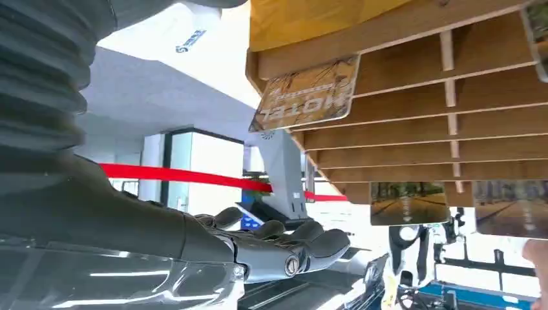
Input: Compute the depth of the spot at pixel (530,289) in camera coordinates. Answer in feet.
Output: 19.7 ft
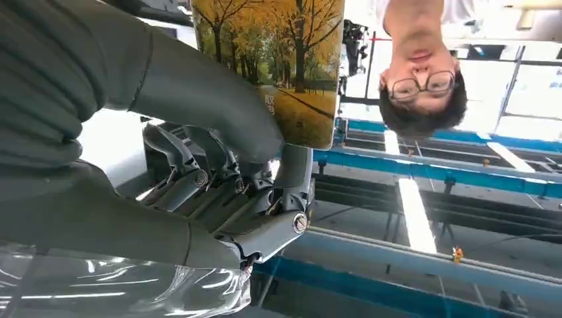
Input: Compute the depth of the spot at pixel (374,91) in camera coordinates. Answer in feet.
Output: 25.2 ft
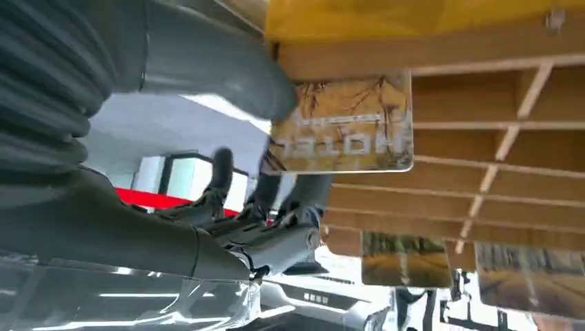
Input: Compute the depth of the spot at pixel (252,161) in camera coordinates. Answer in feet.
Output: 11.8 ft
